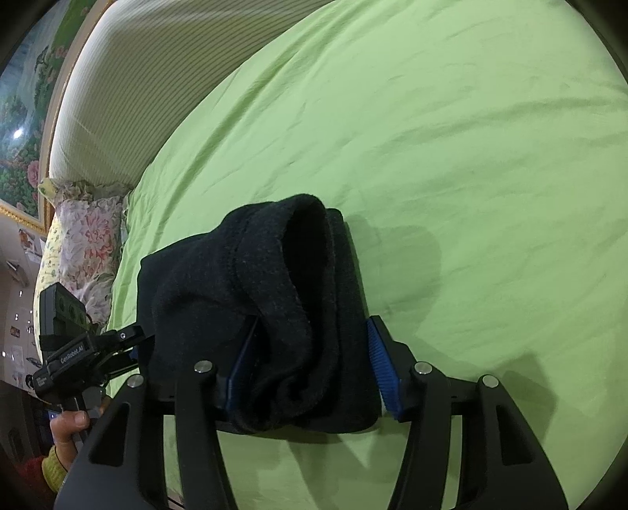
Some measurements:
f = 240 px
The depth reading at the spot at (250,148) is 0.26 metres.
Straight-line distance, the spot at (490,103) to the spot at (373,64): 0.13 metres.
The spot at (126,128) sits 0.38 metres from the camera.
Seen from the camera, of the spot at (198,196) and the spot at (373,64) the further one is the spot at (198,196).
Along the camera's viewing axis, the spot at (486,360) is 0.10 metres out.
